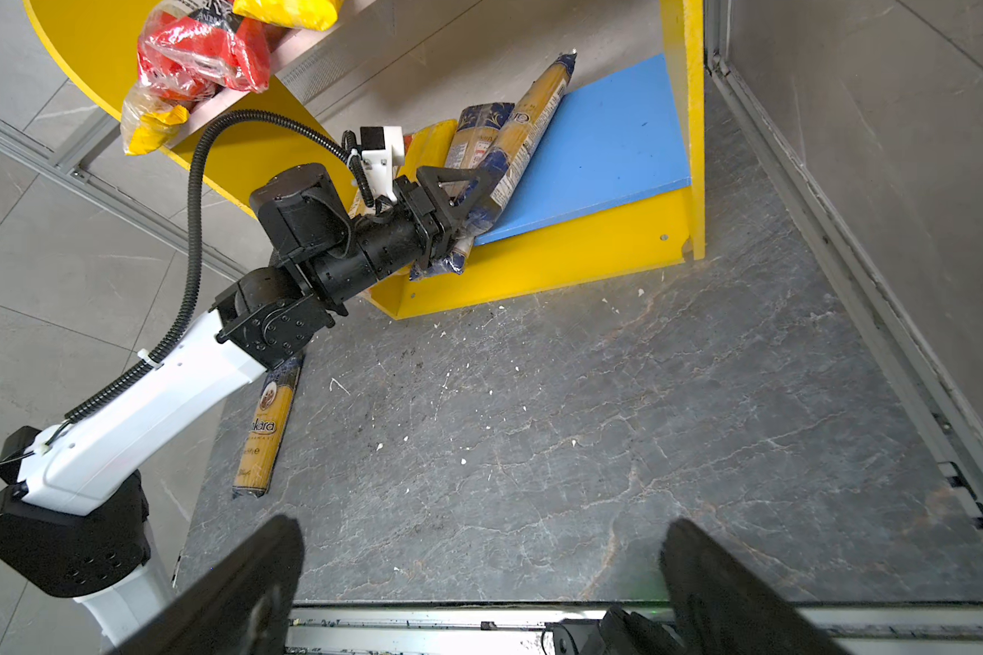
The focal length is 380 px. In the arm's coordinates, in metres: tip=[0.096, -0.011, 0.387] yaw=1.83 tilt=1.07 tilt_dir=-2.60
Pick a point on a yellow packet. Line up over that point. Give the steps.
Yellow packet: pixel (309, 9)
Spot straight below the gripper: (648, 548)
Gap right in the picture: about -0.103 m
Gap up in the picture: about 0.286 m
Picture right, in the arm's axes = (cos(yaw), sin(yaw)) = (cos(1.83), sin(1.83)) = (-0.256, 0.967)
Picture up, in the arm's axes = (-sin(yaw), cos(yaw)) = (-0.967, -0.256)
Move = gap right * picture right + gap up * picture up = -0.103 * (-0.256, 0.967) + 0.286 * (-0.967, -0.256) = (-0.250, -0.173) m
Target = tip + move = (0.096, -0.011) + (-0.250, -0.173) = (-0.154, -0.184) m
Length of the move = sqrt((-0.250)^2 + (-0.173)^2) = 0.304 m
Lined up already (within 0.02 m)? 0.304 >= 0.02, so no
